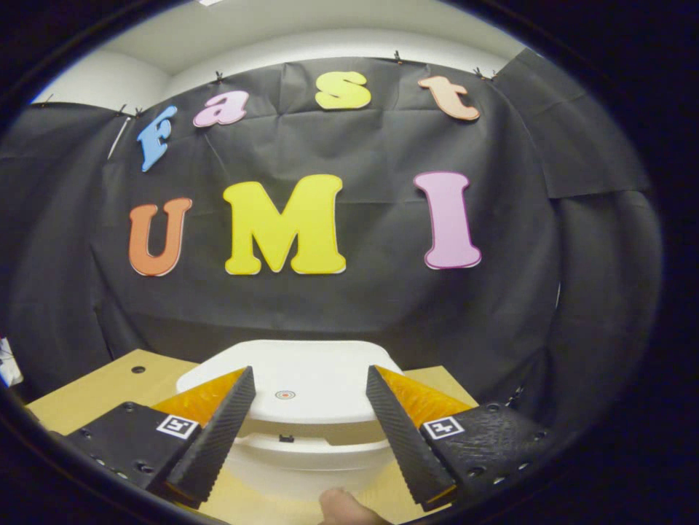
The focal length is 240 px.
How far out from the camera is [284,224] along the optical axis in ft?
2.021

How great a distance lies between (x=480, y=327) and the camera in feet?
2.027

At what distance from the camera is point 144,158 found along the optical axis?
22.66 inches

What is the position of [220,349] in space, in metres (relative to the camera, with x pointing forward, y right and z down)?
(0.604, -0.397, 0.315)

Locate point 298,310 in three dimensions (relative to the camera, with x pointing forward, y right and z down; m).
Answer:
(0.622, -0.138, 0.153)

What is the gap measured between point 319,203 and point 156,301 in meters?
0.665

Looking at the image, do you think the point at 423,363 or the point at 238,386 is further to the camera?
the point at 423,363

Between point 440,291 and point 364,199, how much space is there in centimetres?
35.3

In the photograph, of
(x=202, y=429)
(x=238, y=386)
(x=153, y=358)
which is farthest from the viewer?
(x=153, y=358)

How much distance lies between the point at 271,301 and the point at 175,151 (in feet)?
2.416

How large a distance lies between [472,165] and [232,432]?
79.6cm

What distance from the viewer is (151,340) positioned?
1.924 feet

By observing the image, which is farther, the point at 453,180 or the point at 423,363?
the point at 423,363

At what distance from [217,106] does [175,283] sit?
2.566ft

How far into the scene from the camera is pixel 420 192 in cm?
60.5

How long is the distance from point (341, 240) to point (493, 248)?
45.3cm

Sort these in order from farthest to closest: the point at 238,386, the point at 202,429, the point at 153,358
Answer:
the point at 153,358 → the point at 238,386 → the point at 202,429

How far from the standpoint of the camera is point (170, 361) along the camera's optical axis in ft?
1.859

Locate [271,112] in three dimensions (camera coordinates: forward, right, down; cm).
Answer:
(61.3, -24.3, -59.7)

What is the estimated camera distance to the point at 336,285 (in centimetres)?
62.3

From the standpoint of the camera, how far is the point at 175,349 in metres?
0.593

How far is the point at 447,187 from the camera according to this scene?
0.589 m
